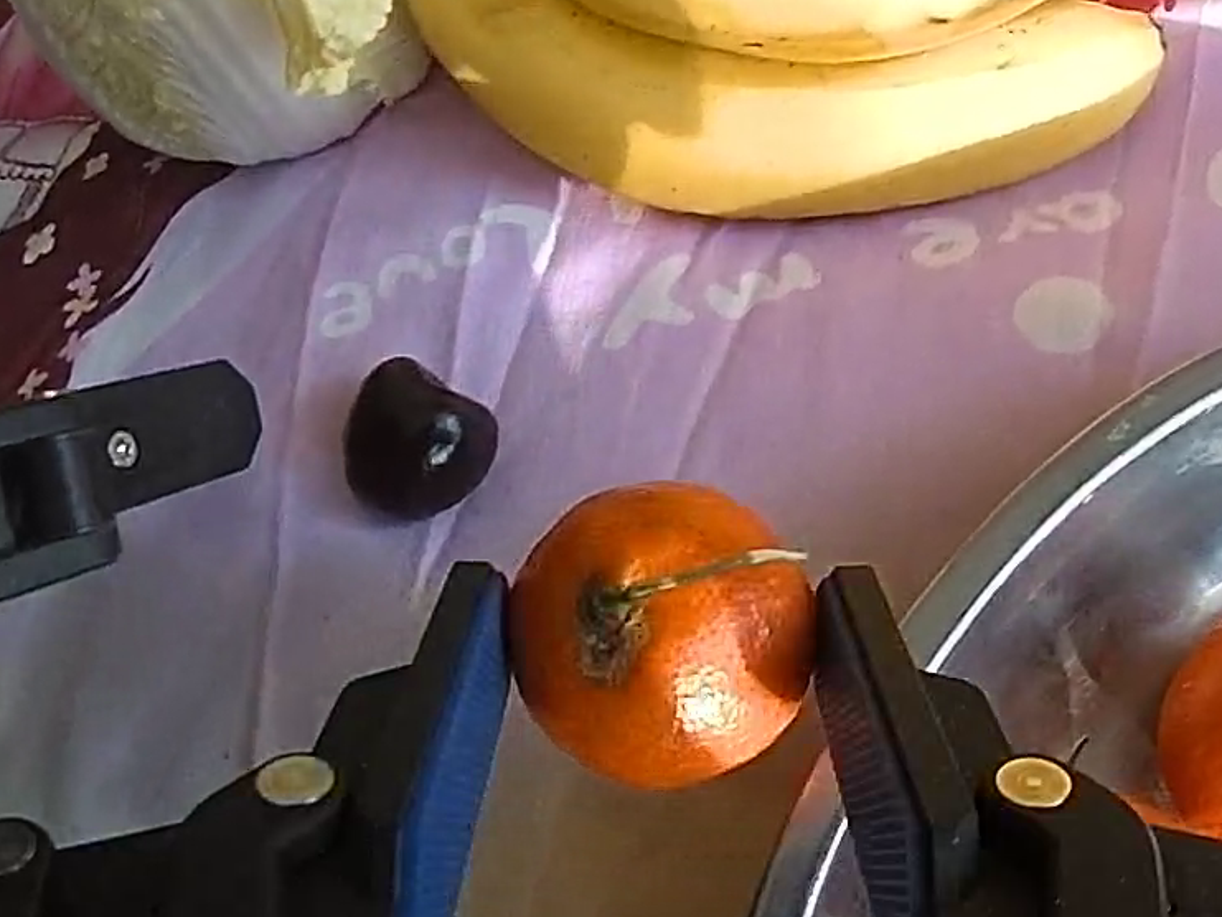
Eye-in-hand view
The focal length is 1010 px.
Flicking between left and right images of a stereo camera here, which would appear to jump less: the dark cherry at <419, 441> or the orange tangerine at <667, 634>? the dark cherry
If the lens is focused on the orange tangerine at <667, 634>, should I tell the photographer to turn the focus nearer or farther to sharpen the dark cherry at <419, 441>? farther
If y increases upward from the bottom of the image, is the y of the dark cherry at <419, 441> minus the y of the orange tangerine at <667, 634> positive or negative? positive
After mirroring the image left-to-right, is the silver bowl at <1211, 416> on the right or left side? left
